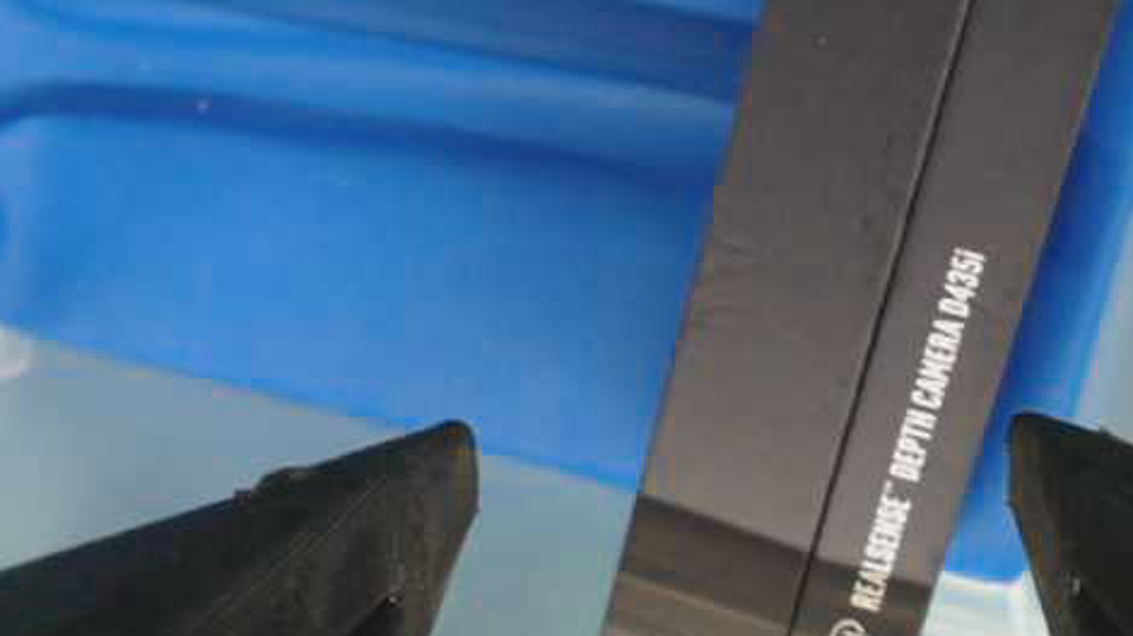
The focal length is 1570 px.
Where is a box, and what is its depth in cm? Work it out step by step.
Position in the image: (888, 261)
Endpoints: (709, 225), (1020, 313)
Apparent span = √((1020 − 709)² + (313 − 225)²) = 323 px
Physical span ≈ 5.0 cm
Depth = focal length × physical span ÷ apparent span = 1570 × 5.0 ÷ 323 = 24.3 cm
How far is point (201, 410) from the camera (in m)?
0.388
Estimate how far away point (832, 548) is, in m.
0.253
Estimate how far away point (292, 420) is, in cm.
38.6
